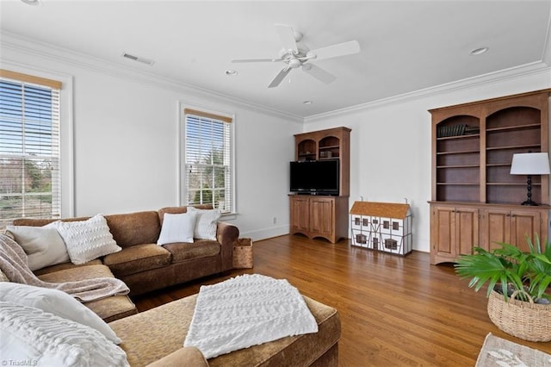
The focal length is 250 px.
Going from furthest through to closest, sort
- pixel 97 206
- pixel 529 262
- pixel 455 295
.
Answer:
pixel 97 206 → pixel 455 295 → pixel 529 262

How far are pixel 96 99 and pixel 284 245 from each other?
3.62 m

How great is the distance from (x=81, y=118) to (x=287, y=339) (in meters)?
3.41

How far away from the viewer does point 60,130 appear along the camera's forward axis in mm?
2967

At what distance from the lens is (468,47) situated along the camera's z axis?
2.84 metres

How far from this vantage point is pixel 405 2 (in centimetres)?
211

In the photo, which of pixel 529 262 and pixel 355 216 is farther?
pixel 355 216

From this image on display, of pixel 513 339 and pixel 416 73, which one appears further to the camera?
pixel 416 73

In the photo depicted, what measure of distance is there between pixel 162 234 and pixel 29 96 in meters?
2.09

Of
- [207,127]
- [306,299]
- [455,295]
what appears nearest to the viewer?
[306,299]

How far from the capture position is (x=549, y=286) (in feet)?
9.25

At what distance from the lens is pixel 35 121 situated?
2832 millimetres

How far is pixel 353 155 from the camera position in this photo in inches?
206

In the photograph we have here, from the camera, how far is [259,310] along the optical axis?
147cm

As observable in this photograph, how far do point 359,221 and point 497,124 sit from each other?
247cm

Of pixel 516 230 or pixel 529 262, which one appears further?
pixel 516 230

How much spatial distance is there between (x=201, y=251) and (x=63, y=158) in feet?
6.39

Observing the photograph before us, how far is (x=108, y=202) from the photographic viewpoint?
329 cm

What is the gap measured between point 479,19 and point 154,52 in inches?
133

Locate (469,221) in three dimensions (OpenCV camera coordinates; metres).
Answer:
(2.61, 0.52, 3.42)

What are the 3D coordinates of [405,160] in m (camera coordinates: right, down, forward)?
(2.31, -0.41, 4.54)

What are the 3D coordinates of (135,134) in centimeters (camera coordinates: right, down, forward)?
(-194, -68, 353)

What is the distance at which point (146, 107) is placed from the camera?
3631 millimetres
